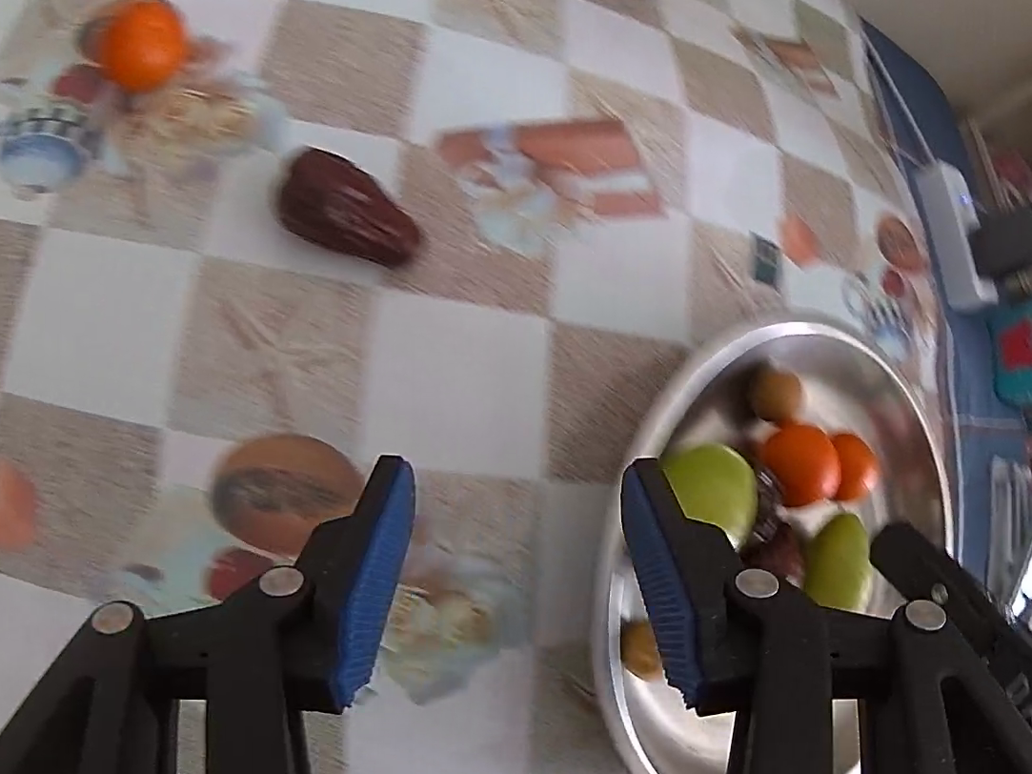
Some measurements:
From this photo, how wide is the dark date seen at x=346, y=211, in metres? 0.028 m
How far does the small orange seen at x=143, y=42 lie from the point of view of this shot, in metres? 0.166 m
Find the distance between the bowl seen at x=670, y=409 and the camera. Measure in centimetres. 19.5 cm
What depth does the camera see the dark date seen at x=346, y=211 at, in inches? 7.1 in
